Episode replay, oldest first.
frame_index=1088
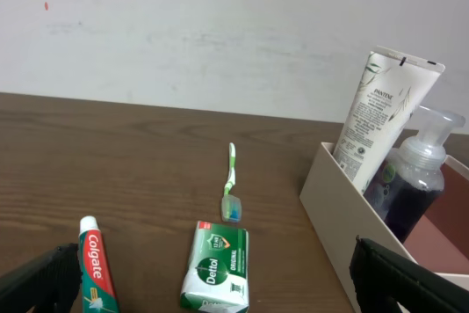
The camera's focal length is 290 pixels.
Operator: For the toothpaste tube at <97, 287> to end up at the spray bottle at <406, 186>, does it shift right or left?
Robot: right
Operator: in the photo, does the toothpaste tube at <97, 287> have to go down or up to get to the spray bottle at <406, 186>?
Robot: up
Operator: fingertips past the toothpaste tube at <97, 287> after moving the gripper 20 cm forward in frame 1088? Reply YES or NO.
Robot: YES
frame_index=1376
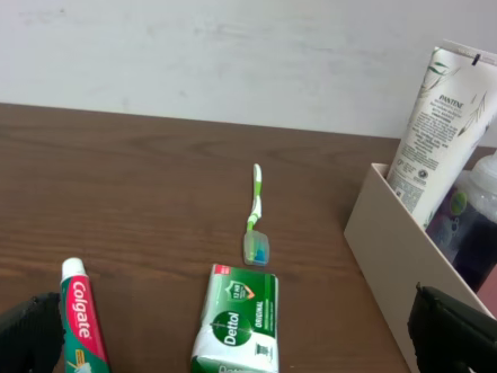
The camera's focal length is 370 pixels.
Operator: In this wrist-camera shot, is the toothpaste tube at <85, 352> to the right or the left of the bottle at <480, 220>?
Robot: left
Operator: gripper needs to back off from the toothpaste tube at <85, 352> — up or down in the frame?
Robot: up
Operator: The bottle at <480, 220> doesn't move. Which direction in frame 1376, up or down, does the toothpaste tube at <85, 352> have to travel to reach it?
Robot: up
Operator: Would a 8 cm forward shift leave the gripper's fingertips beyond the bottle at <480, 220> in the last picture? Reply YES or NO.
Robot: NO
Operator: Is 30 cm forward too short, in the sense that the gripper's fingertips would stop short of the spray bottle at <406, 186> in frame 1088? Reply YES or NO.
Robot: NO
